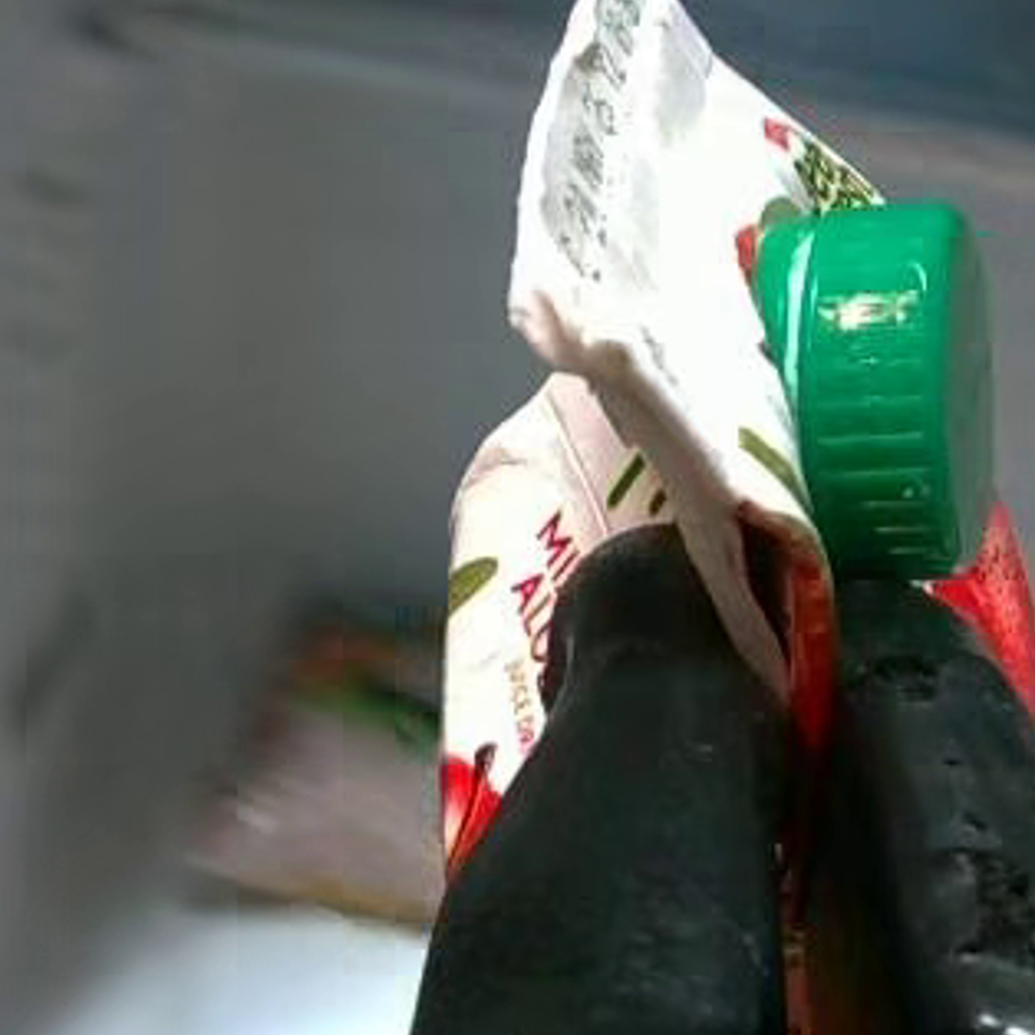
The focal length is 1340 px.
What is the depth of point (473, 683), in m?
0.123
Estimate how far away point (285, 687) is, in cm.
33.9
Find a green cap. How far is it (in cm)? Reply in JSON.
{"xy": [868, 295], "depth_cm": 8.6}
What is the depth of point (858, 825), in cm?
6.7
